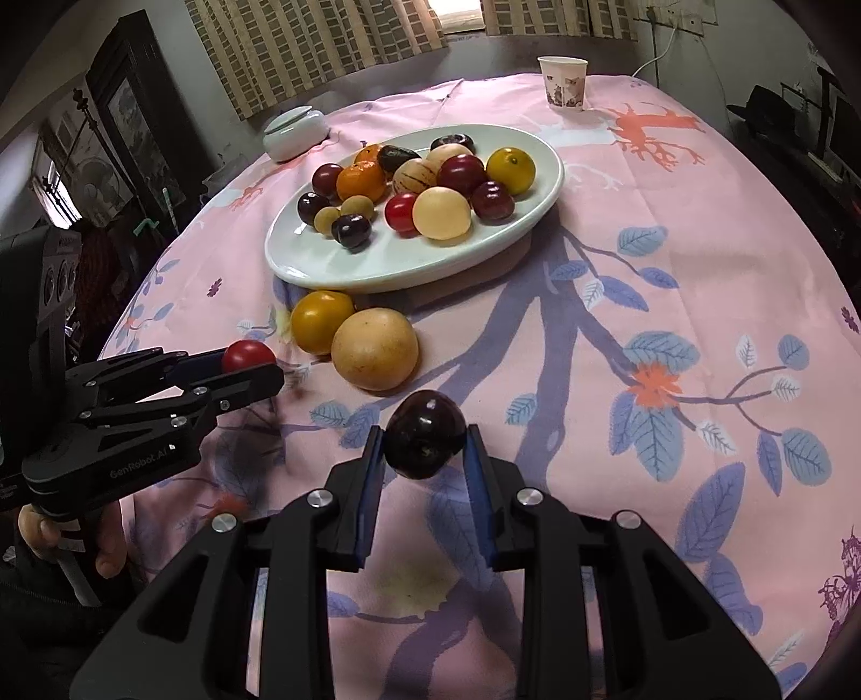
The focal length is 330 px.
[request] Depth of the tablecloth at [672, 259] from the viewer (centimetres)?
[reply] 16.3 cm
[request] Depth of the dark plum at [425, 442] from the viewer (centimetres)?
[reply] 10.8 cm
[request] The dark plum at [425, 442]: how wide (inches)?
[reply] 1.3 in
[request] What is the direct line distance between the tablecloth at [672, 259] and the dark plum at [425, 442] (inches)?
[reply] 7.5 in
